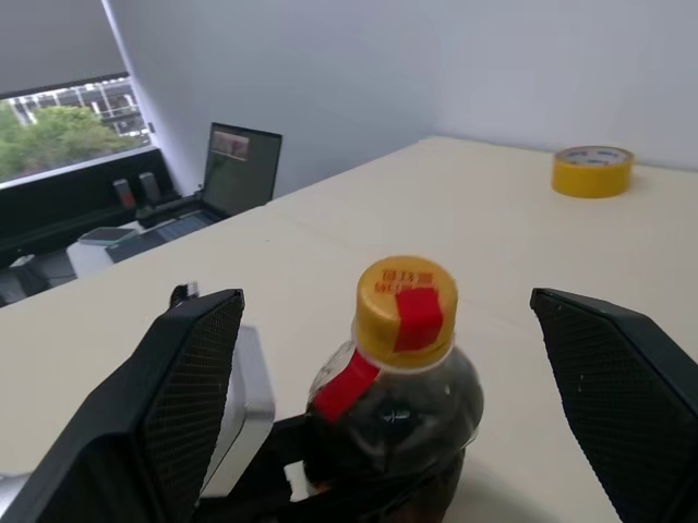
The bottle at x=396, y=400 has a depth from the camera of 14.1 cm.
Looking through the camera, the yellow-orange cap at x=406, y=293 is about 12.5 cm away.
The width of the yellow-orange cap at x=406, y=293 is 2.8 cm.
